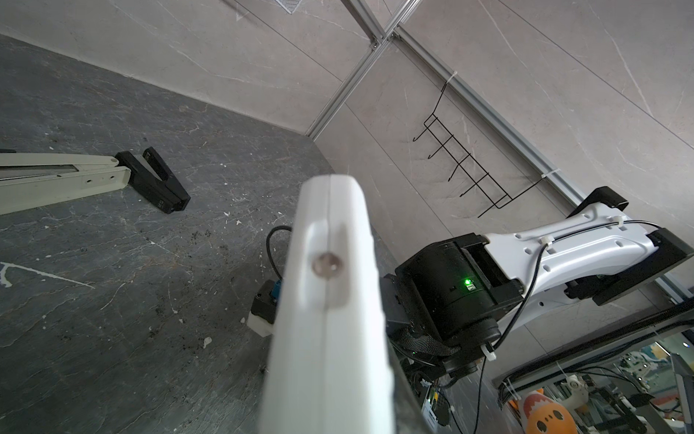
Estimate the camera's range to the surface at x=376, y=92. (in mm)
888 millimeters
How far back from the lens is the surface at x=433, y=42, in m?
0.782 meters
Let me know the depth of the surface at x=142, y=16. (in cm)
44.6 centimeters
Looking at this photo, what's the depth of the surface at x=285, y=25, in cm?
62.2 centimeters
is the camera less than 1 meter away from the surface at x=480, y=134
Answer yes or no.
yes
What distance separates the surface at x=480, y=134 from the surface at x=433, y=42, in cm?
32.4 centimeters
